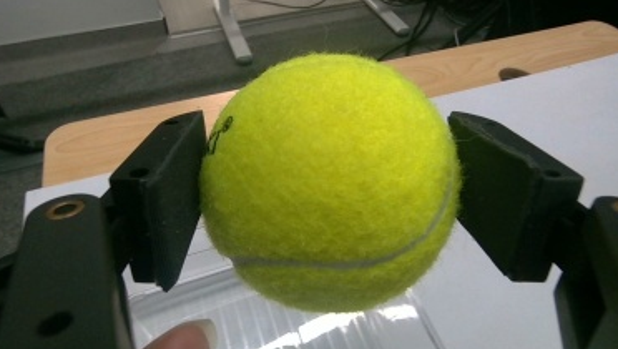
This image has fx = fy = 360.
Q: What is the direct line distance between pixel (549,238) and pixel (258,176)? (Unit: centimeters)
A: Straight line: 6.7 cm.
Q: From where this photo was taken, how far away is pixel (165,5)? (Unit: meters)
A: Depth: 1.693 m.
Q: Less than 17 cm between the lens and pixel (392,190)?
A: Yes.
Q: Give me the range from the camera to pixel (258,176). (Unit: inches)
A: Close to 3.3 in.
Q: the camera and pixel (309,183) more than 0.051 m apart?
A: Yes.
